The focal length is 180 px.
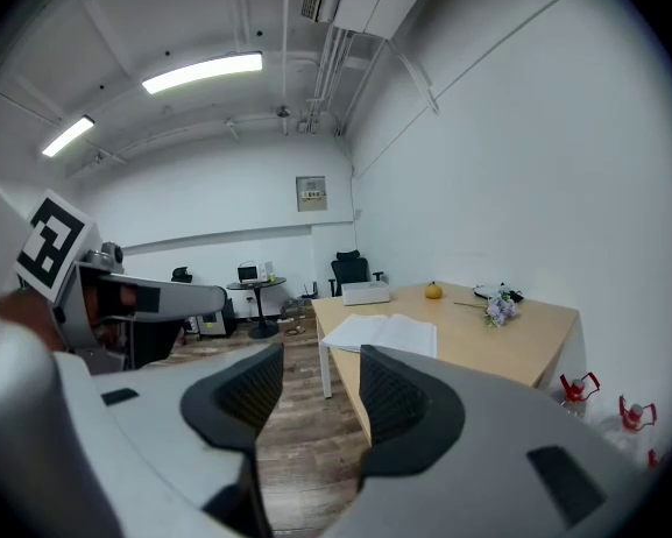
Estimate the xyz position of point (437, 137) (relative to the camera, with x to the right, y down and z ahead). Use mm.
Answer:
(761, -947, 1015)

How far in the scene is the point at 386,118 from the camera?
1504mm

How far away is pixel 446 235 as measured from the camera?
116.7 centimetres

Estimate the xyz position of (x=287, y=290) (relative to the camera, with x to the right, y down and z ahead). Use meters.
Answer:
(-0.753, 0.337, 2.640)

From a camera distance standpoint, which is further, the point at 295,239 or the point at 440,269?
the point at 295,239

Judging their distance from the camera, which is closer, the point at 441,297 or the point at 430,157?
the point at 441,297

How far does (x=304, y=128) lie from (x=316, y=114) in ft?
1.14

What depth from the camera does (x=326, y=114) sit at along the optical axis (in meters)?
2.06

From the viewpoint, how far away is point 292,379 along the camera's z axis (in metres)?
1.35

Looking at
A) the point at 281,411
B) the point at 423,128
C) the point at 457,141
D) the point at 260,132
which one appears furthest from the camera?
the point at 260,132

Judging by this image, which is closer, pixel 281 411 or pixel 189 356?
pixel 281 411

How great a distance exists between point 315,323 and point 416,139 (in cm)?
241.4

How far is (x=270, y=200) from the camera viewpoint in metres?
2.39

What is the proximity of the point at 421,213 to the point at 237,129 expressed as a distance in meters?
2.87

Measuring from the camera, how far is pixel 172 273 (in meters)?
2.09

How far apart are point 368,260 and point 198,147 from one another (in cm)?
328.8

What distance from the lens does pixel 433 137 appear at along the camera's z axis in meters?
1.05

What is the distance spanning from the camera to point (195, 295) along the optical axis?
12.2cm

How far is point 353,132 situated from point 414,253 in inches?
83.92

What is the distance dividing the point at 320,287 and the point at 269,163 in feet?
6.82

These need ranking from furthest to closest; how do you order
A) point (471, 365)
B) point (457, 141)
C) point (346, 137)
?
point (346, 137)
point (457, 141)
point (471, 365)

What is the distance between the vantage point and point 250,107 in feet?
5.59

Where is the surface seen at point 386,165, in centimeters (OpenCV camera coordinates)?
(56.5, -112.6, 173.7)
